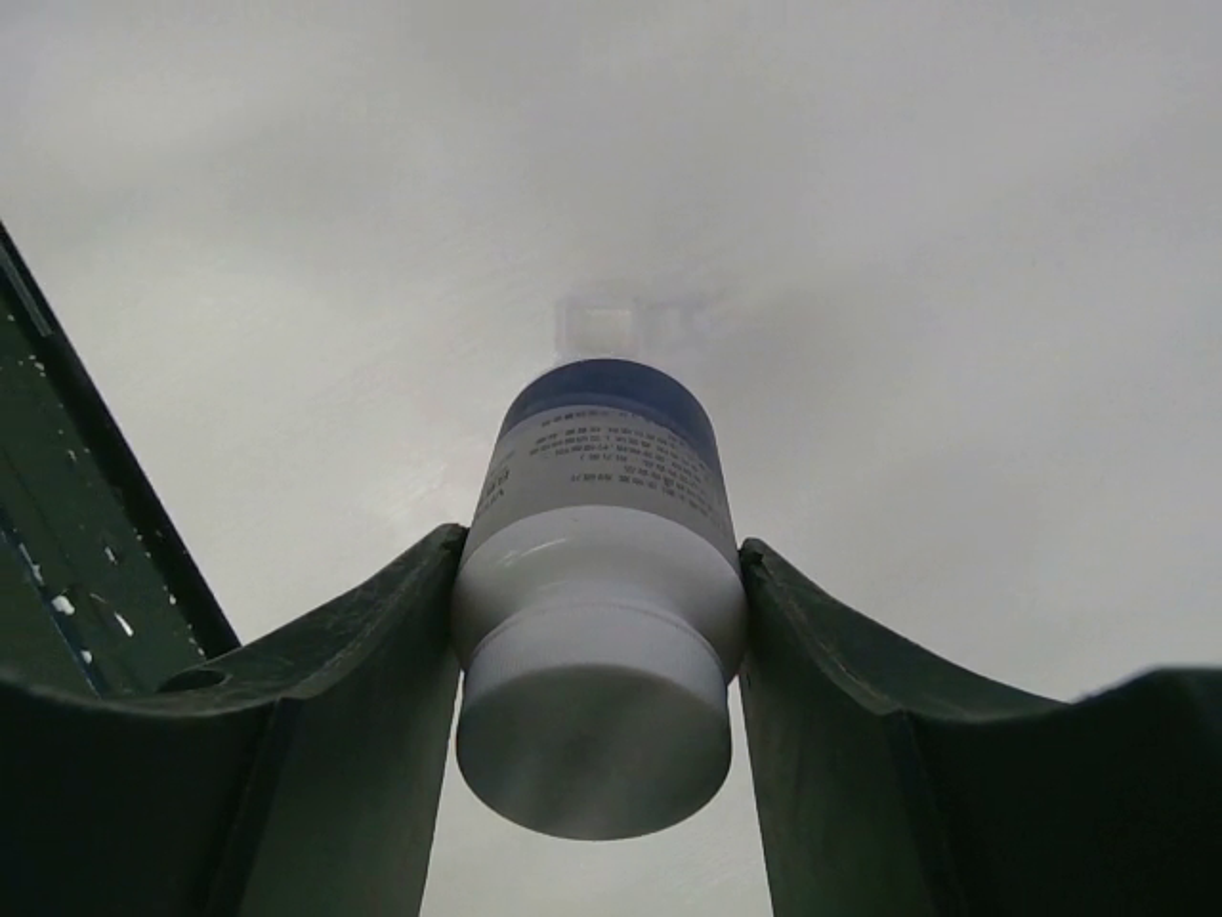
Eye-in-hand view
**Question:** So how far away from us is the small bottle in this picture in cm? Use a full sentence.
**Answer:** The z-distance from the camera to the small bottle is 10.1 cm.

**Question:** Estimate how far from the lens the white cap seen at (596,717) is. Report lengths in cm. Use a full sentence.
**Answer:** The picture puts the white cap seen at (596,717) at a depth of 10.1 cm.

**Question:** Is the white cap seen at (596,717) small enough across to fit a 6 cm opening?
**Answer:** yes

